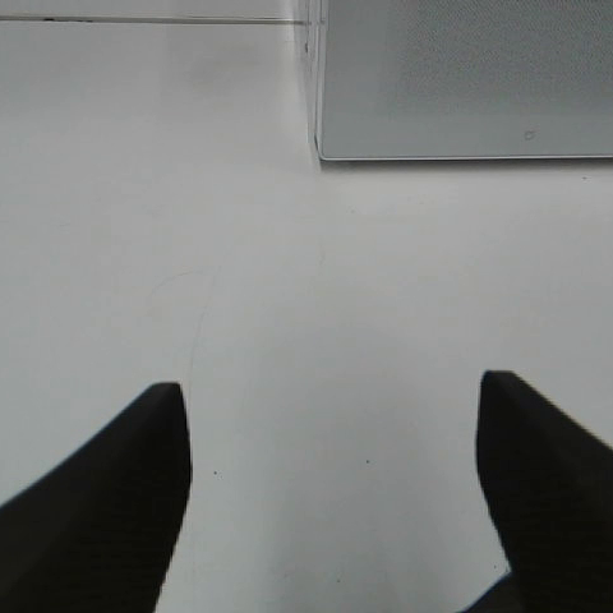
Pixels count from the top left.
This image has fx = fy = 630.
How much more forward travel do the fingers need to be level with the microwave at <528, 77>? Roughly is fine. 37 cm
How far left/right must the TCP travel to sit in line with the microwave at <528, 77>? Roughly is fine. 14 cm right
